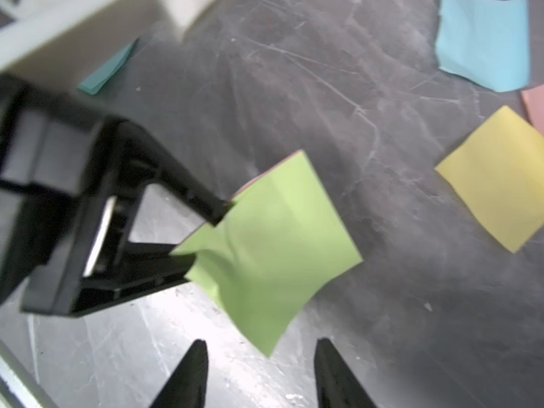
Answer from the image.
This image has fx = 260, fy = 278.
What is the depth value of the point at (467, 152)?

0.207 metres

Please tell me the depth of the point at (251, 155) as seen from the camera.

0.213 metres

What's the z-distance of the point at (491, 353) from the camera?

0.187 metres

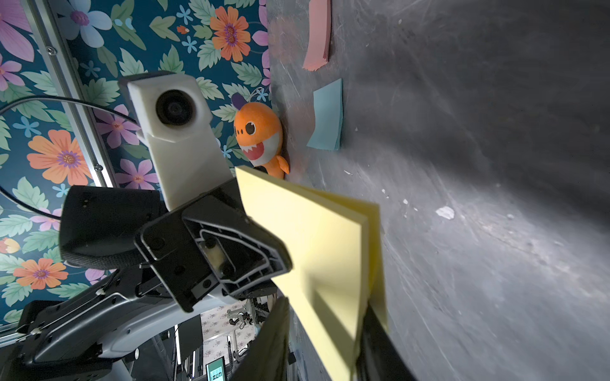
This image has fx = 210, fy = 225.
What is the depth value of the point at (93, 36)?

0.409 metres

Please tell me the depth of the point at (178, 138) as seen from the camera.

0.133 metres

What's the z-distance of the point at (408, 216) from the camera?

0.182 metres

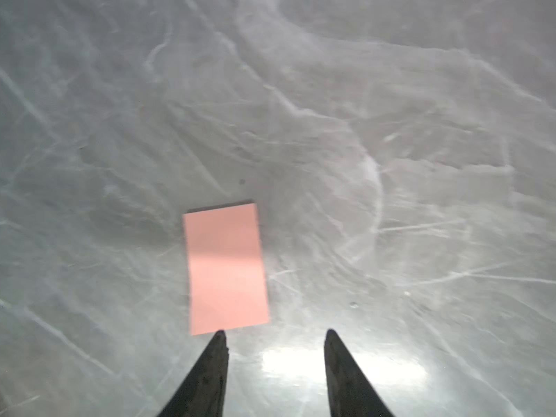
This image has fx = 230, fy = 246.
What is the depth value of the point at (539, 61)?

0.173 metres

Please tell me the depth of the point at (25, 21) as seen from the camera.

0.177 metres

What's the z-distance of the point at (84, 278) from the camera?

0.172 metres

